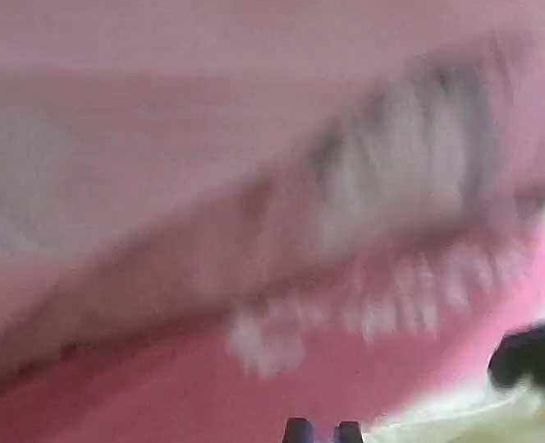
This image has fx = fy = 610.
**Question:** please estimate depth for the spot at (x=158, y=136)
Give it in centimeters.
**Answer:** 16.8 centimeters

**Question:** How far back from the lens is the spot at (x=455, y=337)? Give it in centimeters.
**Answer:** 28.2 centimeters

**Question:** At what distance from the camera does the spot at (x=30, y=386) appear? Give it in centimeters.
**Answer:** 25.1 centimeters

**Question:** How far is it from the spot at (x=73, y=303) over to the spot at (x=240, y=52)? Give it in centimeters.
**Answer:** 13.5 centimeters

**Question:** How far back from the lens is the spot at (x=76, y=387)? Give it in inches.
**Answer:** 9.9 inches

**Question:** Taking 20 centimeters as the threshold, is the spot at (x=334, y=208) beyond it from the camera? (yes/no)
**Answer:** Yes

